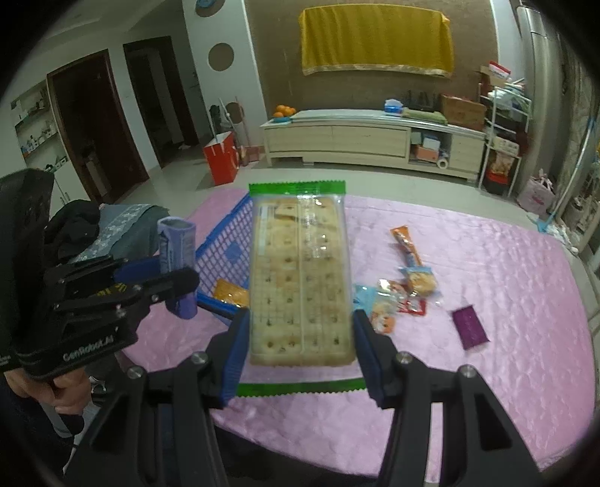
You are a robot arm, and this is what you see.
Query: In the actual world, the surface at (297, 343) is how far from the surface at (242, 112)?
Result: 2.29 m.
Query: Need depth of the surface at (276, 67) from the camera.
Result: 1.47 m.
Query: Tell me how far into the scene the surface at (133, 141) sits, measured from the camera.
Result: 2.01 m.
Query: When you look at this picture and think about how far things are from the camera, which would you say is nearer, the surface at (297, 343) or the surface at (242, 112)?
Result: The surface at (297, 343).
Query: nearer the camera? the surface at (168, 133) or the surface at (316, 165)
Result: The surface at (316, 165).
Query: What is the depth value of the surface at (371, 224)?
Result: 0.49 m.
